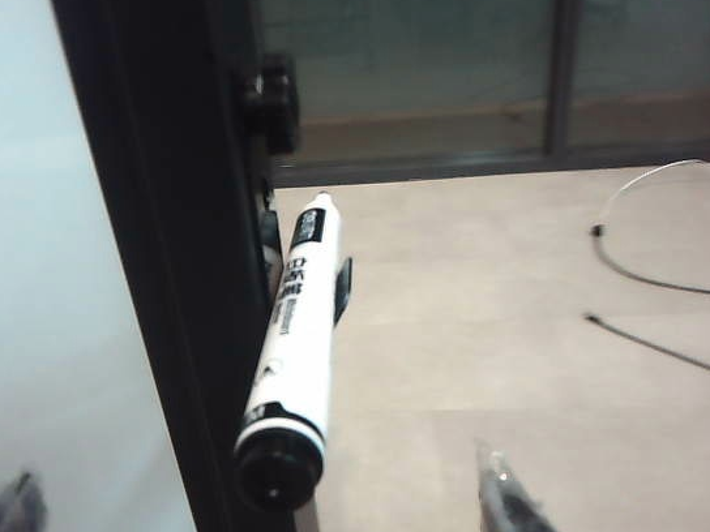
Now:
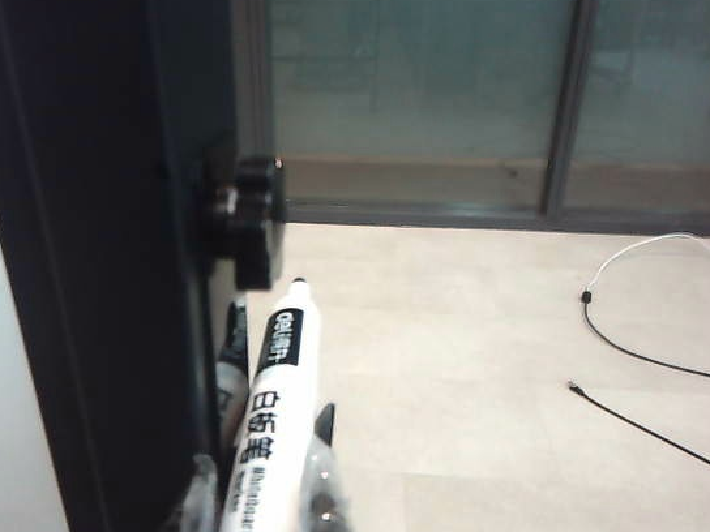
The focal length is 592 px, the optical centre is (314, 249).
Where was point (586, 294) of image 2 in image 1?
[597, 227]
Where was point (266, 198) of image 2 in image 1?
[284, 80]
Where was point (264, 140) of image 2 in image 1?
hidden
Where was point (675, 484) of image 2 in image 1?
[695, 397]
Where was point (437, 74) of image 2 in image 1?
[430, 25]
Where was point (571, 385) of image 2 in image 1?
[588, 315]
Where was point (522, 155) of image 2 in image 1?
[522, 99]
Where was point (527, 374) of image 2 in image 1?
[544, 310]
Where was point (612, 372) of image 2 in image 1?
[628, 299]
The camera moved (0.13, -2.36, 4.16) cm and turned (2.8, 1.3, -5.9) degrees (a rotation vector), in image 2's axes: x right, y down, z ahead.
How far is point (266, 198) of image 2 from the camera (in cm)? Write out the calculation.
Same point in image 1: (284, 80)
Lens distortion: small
Corrected for the turn = (284, 80) rotated by (-2.8, -1.3, 5.9) degrees = (287, 108)
Shift in y = 108 - 198 = -90 px
Pixels from centre = 108 - 249 = -141 px
Depth = (focal length × move down - pixels from centre × move ahead) / shift = (592 × (-2.36) - (-141) × 4.16) / (-90) = (-1397.12 - (-586.56)) / (-90) = -810.56 / (-90) = 9.0 cm
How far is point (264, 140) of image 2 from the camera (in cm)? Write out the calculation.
Same point in image 1: hidden, so can't triangulate
Estimated depth ≈ 215.6 cm
